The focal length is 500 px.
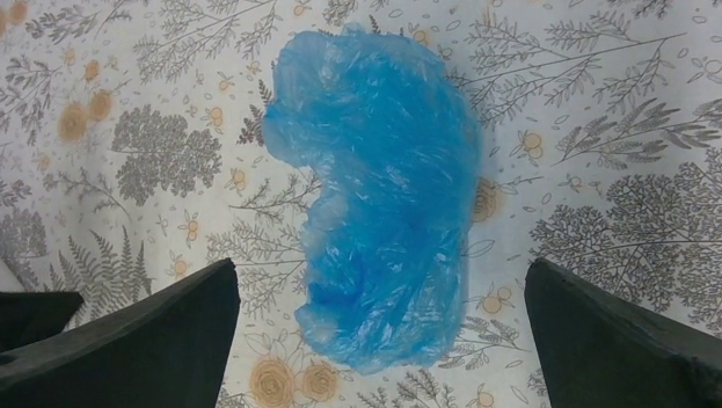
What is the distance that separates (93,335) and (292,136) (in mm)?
198

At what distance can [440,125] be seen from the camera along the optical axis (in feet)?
0.861

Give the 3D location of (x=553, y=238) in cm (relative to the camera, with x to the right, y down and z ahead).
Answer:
(11.8, 2.1, 30.1)

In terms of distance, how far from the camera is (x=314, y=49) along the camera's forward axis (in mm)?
278

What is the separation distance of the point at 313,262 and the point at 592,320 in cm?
22.3

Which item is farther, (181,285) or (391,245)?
(391,245)

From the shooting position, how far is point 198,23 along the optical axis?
0.437 meters

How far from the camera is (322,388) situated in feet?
1.183

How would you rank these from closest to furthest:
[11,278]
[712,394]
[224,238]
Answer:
[712,394] < [224,238] < [11,278]

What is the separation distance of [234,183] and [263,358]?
5.47 inches

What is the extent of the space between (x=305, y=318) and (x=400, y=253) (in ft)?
0.247

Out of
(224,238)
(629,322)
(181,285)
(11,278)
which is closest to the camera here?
(629,322)

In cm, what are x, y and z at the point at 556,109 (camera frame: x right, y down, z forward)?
(12.2, -5.9, 30.6)

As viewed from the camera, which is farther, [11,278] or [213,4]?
[11,278]

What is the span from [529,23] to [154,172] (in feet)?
1.073

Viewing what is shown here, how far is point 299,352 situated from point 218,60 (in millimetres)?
247

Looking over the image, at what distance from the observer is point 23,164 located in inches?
20.63

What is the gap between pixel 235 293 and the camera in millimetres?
155

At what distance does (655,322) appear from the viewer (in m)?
0.092

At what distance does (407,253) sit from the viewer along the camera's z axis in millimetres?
285

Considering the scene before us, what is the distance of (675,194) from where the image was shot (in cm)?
27.5

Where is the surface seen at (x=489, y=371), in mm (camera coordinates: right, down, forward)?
(82, 106, 311)

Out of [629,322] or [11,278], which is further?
[11,278]
